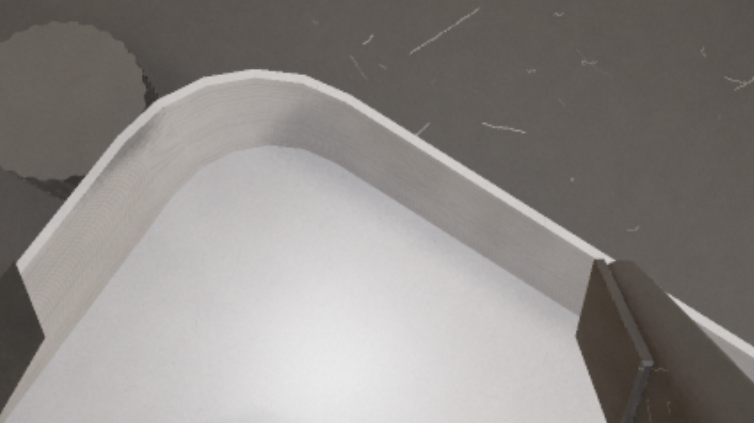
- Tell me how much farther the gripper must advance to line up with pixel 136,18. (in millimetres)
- 124 millimetres
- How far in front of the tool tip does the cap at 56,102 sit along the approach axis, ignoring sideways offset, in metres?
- 0.073 metres
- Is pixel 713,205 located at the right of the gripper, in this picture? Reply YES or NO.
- YES
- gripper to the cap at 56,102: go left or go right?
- left
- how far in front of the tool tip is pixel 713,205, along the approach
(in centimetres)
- 9.6 centimetres
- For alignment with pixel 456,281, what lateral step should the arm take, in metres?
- right by 0.035 metres
